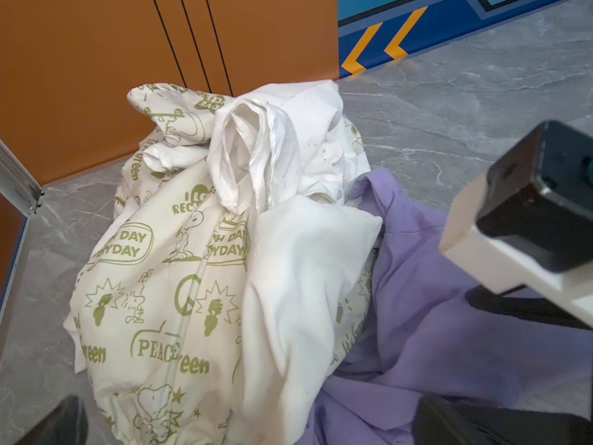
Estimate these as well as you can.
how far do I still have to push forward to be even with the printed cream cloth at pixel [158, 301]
15.5 centimeters
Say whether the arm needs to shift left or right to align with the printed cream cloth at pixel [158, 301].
left
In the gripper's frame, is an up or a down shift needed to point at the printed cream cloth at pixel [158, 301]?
down
